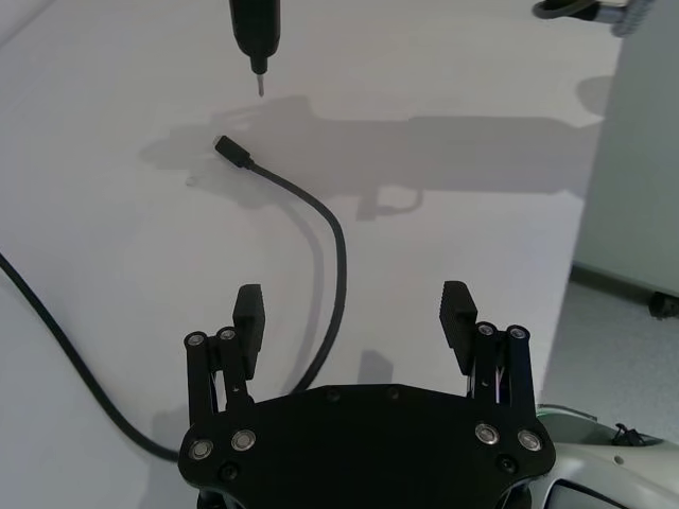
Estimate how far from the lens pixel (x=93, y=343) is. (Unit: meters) 0.260 m.
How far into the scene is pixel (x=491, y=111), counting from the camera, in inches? 13.8 in.
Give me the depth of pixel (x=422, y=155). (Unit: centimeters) 32.6 cm.
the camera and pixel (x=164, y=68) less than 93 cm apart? Yes.
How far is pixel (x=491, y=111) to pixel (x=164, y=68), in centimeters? 31.3 cm.
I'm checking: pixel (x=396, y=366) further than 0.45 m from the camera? No.
